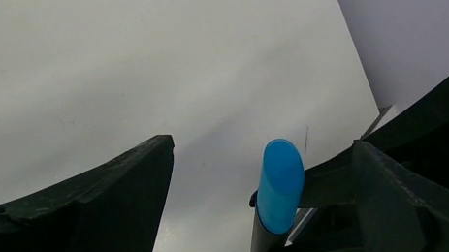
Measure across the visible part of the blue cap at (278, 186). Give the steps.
Physical size ≈ 1.7 cm
Endpoints: (260, 183), (302, 190)
Size in the image = √((302 − 260)² + (190 − 183)²) = 43 px
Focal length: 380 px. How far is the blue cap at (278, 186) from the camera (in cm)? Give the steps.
Distance = focal length × physical size / size in the image = 380 × 1.7 / 43 = 15.0 cm
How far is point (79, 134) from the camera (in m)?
0.32
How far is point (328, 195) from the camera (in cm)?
18.0
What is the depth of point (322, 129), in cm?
58.5
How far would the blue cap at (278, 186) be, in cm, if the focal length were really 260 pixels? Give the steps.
Distance = focal length × physical size / size in the image = 260 × 1.7 / 43 = 10.3 cm
